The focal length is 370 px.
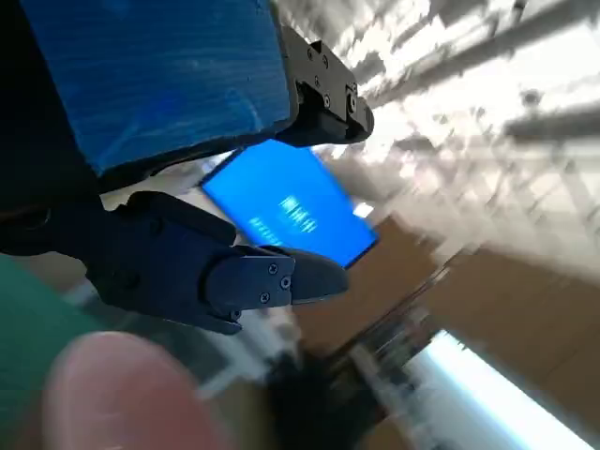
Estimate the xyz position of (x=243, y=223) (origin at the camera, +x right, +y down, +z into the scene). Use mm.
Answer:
(-187, -13, 1241)

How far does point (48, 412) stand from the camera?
0.230 meters

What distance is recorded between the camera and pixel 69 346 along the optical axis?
1.323ft

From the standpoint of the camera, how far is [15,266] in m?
0.412

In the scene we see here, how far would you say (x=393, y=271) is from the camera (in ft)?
11.517

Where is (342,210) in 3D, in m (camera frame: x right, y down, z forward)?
(0.161, -0.062, 1.355)

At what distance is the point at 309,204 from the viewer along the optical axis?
1.313m

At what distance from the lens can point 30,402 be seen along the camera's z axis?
1.026 feet

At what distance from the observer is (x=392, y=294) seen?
3.480 meters

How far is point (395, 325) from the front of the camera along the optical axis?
3417mm

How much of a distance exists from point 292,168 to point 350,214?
278 millimetres

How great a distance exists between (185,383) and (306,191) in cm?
97.5

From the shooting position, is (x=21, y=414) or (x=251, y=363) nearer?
(x=21, y=414)

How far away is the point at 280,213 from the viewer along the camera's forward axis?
128.0 centimetres

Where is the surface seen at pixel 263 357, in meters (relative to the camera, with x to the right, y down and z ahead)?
(-0.107, 0.398, 1.122)

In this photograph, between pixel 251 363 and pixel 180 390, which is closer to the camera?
pixel 180 390

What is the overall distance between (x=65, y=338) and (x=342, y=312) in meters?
3.114

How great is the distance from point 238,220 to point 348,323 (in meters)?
2.416

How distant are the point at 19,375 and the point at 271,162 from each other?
3.316 ft

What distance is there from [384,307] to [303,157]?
2509 mm
